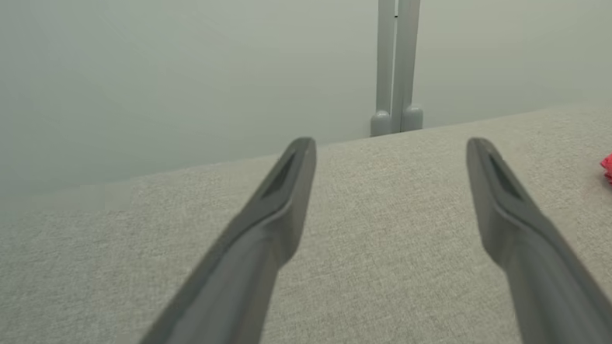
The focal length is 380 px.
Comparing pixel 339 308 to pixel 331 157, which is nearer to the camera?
pixel 339 308

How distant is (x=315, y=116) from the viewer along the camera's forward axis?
672 mm

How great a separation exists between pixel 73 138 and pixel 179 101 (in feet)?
0.508

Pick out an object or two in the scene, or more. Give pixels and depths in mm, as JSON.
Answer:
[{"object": "cushion", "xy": [378, 328], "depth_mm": 195}, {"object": "pale upright post", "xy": [401, 18], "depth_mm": 600}]

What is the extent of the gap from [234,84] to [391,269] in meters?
0.462

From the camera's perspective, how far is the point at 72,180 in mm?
639

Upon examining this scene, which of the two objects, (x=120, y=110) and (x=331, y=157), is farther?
(x=120, y=110)

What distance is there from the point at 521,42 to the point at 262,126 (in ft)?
1.736

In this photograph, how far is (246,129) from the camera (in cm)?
65.4

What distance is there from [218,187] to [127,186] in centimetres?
7.7

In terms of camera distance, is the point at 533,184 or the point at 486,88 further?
the point at 486,88

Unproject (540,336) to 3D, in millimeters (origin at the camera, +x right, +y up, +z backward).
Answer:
(42, -30, -64)

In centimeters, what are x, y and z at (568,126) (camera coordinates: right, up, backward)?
(28.5, 4.7, -36.4)

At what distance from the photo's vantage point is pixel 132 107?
598 millimetres

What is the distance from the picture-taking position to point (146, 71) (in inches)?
22.59

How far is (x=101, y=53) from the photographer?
0.549m

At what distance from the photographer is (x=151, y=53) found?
56.3 centimetres

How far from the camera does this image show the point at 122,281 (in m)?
0.241
